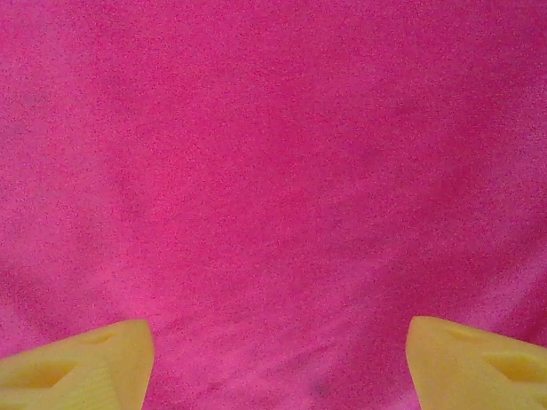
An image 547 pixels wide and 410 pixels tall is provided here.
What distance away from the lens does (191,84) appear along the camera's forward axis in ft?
0.439

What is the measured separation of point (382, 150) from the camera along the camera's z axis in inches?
4.70

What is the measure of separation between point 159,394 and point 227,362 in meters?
0.050

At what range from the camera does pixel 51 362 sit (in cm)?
7.1

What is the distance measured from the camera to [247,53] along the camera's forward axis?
0.410ft

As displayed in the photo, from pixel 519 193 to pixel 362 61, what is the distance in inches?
2.58

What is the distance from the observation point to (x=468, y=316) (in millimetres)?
124

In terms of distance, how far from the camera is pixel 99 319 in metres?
0.182

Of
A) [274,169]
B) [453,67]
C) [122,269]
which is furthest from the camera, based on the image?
[122,269]

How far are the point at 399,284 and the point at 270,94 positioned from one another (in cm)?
8.4

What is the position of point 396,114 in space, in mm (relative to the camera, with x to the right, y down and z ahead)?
(41, -30, 115)

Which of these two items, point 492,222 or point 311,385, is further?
point 311,385

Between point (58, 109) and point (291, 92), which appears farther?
point (58, 109)

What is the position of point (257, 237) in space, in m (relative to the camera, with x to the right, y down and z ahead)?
(-0.007, 0.013, 0.141)

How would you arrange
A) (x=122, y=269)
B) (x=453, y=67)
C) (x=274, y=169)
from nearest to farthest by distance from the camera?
(x=453, y=67) → (x=274, y=169) → (x=122, y=269)

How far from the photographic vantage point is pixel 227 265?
0.492ft

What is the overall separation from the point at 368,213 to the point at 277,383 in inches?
3.62

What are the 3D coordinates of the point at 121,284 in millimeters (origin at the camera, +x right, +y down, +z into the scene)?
(-76, 39, 172)

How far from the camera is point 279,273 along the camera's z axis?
5.63 inches

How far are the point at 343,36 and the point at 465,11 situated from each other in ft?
0.118

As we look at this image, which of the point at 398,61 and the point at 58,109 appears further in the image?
the point at 58,109

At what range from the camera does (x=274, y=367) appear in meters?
0.158

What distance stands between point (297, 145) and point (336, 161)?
0.051ft
